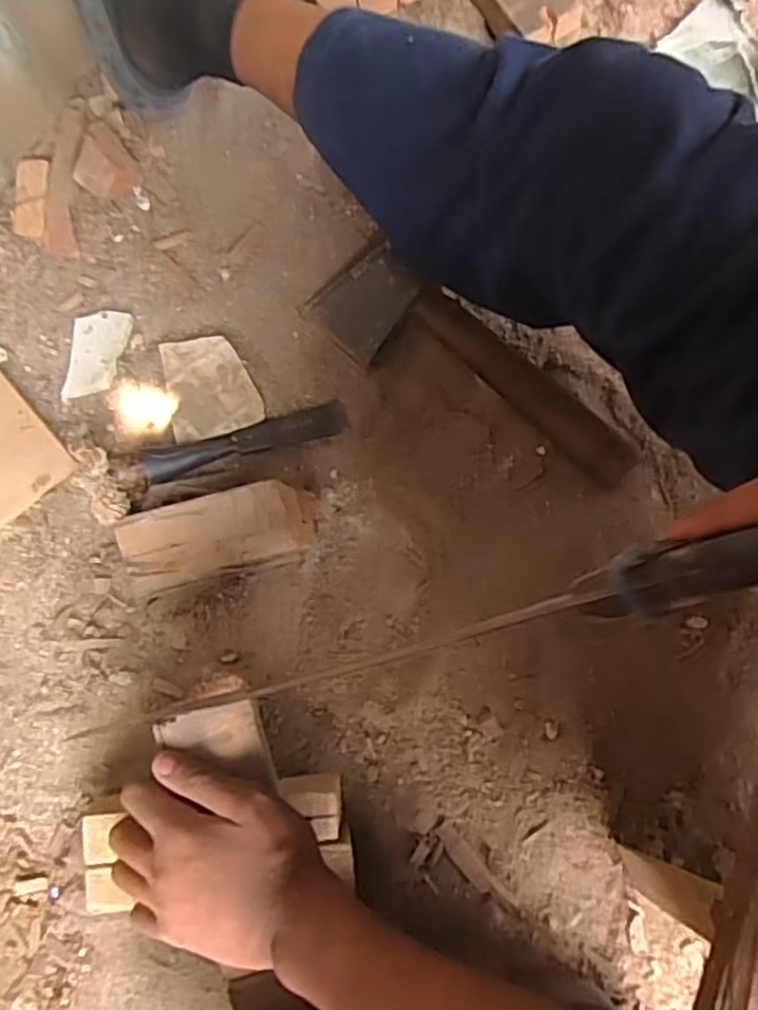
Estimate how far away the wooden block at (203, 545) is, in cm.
52.4
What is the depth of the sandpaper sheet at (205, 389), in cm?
56.0
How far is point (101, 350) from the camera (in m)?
0.556
